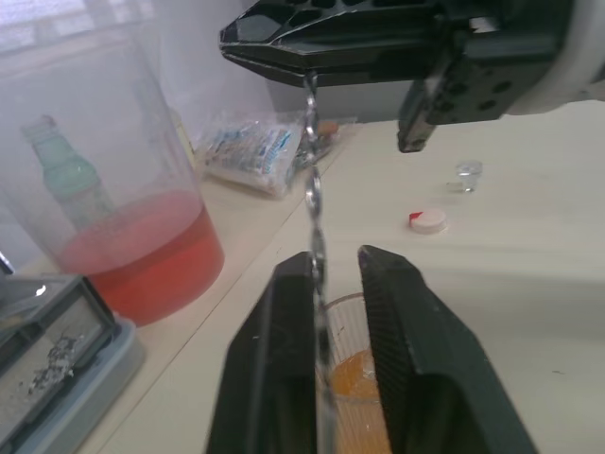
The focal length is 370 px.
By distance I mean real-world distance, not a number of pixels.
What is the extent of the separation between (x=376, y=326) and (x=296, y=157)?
0.495 metres

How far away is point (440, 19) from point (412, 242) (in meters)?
0.286

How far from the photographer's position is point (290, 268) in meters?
0.084

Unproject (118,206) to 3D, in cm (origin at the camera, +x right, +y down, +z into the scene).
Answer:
(-16.4, -1.8, 32.8)

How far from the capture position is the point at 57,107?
0.925 feet

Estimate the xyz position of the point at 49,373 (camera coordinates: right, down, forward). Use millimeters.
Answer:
(-192, 110, 278)

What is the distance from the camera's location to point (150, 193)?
0.345 m

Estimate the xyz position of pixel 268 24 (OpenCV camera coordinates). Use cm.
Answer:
(-1.1, -6.5, 11.8)

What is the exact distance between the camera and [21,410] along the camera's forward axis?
0.257m

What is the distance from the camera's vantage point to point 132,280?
353 mm

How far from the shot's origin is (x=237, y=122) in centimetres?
63.5

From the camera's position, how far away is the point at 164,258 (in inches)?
14.26

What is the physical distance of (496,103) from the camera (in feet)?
0.421

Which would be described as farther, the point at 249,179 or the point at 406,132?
the point at 249,179

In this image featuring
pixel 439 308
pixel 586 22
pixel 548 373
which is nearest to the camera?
pixel 439 308

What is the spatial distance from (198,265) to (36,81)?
209 millimetres

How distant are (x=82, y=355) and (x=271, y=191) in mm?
310

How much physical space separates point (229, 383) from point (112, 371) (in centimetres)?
29.2

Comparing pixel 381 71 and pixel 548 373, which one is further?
pixel 548 373

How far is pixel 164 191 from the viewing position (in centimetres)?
35.7

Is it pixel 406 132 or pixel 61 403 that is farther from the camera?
pixel 61 403

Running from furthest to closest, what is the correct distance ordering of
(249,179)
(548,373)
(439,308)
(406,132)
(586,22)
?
(249,179)
(548,373)
(406,132)
(586,22)
(439,308)

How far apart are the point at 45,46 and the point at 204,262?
0.754 ft
